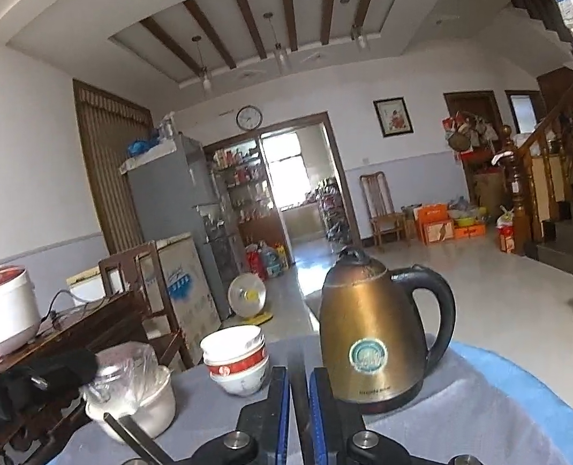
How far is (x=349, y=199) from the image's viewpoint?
15.044 ft

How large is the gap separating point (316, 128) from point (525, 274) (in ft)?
11.261

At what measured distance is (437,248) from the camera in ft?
11.730

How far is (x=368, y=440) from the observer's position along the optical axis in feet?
0.221

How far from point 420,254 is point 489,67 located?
3518mm

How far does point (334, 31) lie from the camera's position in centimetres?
342.8

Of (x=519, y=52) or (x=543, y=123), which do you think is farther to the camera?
(x=519, y=52)

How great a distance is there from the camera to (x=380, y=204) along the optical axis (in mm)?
4498

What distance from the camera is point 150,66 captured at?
295.4 cm

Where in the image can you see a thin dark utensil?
(300, 382)

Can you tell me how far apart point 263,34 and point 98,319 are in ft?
11.235

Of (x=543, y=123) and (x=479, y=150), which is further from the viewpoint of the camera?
(x=479, y=150)

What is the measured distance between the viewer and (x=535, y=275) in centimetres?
201.5

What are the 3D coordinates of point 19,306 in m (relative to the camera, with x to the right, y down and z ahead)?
(-0.589, 0.131, 0.536)

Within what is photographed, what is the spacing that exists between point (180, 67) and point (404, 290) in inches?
148.78

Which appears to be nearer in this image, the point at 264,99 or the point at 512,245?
the point at 512,245

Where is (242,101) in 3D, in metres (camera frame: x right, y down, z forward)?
(-0.634, -1.928, 4.512)

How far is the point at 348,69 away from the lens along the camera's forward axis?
436.3cm
